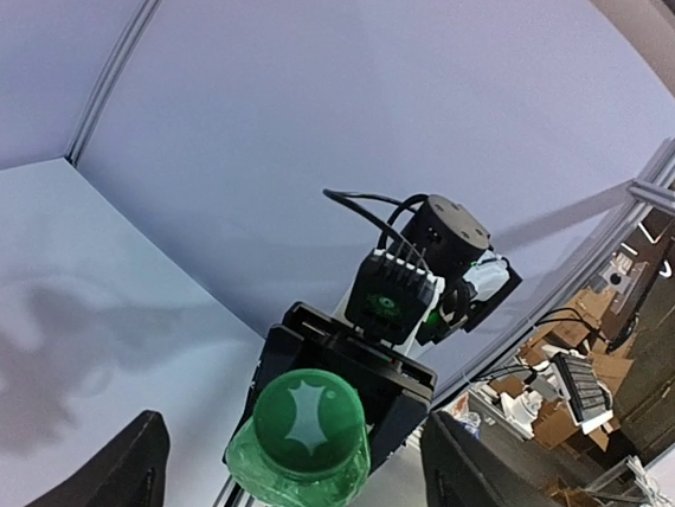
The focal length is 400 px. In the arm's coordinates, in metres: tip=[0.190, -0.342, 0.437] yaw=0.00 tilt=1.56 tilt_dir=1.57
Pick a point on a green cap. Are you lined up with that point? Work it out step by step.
Green cap: pixel (308, 417)
Spot straight below the gripper: (294, 436)
Gap right in the image ≈ 0.000 m
Gap up in the image ≈ 0.004 m
Image right, in the arm's axes = (cos(yaw), sin(yaw)) = (cos(0.00), sin(0.00)) = (1.000, 0.000)
Image up, in the arm's axes = (-sin(yaw), cos(yaw)) = (0.000, 1.000)
Move = gap right * image right + gap up * image up = 0.000 * (1.000, 0.000) + 0.004 * (0.000, 1.000) = (0.000, 0.004) m
New position = tip + move = (0.190, -0.342) + (0.000, 0.004) = (0.190, -0.338) m
Length of the move = sqrt(0.000^2 + 0.004^2) = 0.004 m
Lined up (within 0.02 m)? 0.004 < 0.02, so yes
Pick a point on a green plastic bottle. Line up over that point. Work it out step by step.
Green plastic bottle: pixel (300, 455)
Spot straight below the gripper: (294, 436)
Gap right in the image ≈ 0.003 m
Gap up in the image ≈ -0.003 m
Image right, in the arm's axes = (cos(yaw), sin(yaw)) = (cos(0.00), sin(0.00)) = (1.000, 0.000)
Image up, in the arm's axes = (-sin(yaw), cos(yaw)) = (0.000, 1.000)
Move = gap right * image right + gap up * image up = 0.003 * (1.000, 0.000) + (-0.003) * (0.000, 1.000) = (0.003, -0.003) m
New position = tip + move = (0.190, -0.342) + (0.003, -0.003) = (0.193, -0.345) m
Length of the move = sqrt(0.003^2 + (-0.003)^2) = 0.004 m
Already lined up (within 0.02 m)? 0.004 < 0.02, so yes
